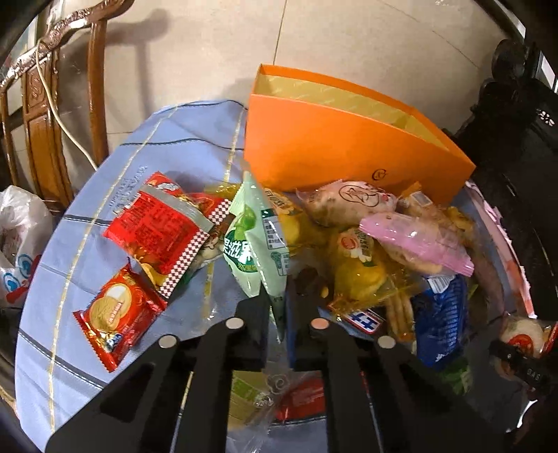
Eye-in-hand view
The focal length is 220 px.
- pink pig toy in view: no
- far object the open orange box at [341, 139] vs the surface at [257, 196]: the open orange box at [341, 139]
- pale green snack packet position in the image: [258, 244]
